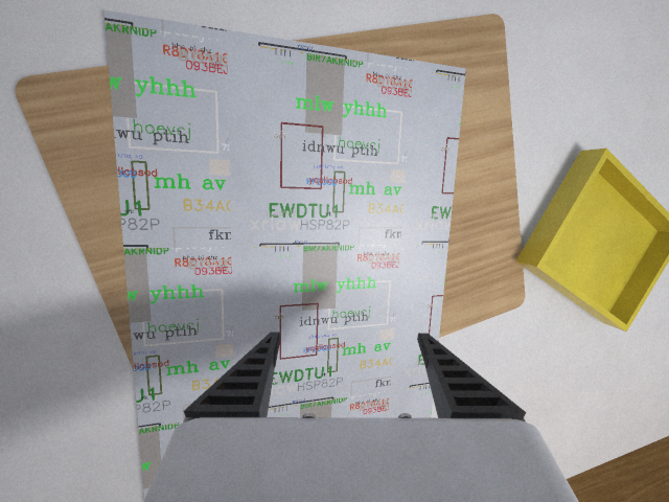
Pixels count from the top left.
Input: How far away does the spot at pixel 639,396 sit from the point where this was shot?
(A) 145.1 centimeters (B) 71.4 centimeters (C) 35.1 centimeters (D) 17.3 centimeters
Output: (C)
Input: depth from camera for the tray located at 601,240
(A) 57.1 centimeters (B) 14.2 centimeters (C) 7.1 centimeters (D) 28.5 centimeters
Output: (D)
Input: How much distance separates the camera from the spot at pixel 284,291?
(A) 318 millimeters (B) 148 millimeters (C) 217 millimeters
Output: (C)
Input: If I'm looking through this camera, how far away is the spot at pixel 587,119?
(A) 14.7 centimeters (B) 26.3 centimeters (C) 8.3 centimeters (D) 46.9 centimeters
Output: (B)
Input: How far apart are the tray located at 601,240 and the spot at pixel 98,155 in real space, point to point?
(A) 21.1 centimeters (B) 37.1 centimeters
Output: (B)
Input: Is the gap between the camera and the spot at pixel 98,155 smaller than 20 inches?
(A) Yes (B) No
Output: (A)
